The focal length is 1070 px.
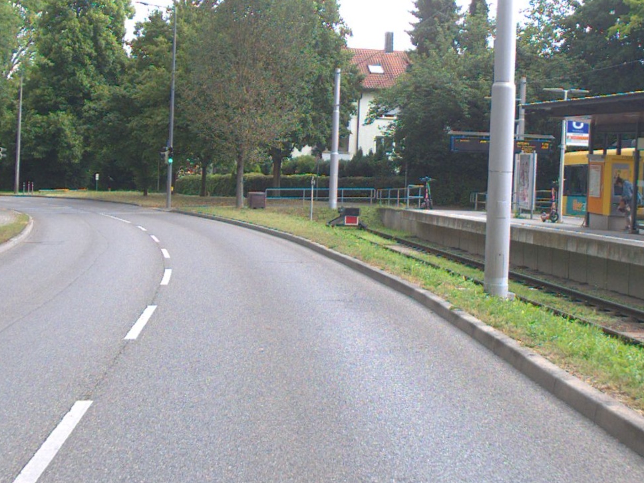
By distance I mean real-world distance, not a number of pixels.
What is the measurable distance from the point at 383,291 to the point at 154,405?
8.56m

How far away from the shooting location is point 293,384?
27.6ft

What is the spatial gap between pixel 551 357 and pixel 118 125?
57.8 meters

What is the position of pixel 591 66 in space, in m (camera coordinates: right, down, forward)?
(15.45, -9.58, 61.65)

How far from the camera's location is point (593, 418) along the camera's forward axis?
7417 mm

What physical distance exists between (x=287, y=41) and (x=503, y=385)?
40001 millimetres

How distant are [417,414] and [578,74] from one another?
56.8 m

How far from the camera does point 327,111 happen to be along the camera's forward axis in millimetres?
61446

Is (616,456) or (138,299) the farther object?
(138,299)

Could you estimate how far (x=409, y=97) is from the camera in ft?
201

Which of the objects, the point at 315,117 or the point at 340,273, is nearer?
the point at 340,273

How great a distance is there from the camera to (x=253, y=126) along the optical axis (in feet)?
160

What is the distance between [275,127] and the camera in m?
47.4

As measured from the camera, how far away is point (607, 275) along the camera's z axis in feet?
77.1

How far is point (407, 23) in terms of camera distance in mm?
67053

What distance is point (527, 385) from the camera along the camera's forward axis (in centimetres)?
858

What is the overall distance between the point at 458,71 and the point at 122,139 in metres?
21.6

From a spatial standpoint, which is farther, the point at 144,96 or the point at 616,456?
the point at 144,96

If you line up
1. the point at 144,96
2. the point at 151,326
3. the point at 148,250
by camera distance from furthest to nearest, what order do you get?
the point at 144,96 → the point at 148,250 → the point at 151,326

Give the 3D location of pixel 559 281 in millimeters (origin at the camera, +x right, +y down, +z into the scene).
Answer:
(5386, 846, 24663)

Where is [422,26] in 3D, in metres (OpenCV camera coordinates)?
(6.10, -12.43, 64.99)

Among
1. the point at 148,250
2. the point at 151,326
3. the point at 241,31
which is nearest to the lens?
the point at 151,326

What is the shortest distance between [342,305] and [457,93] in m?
45.5
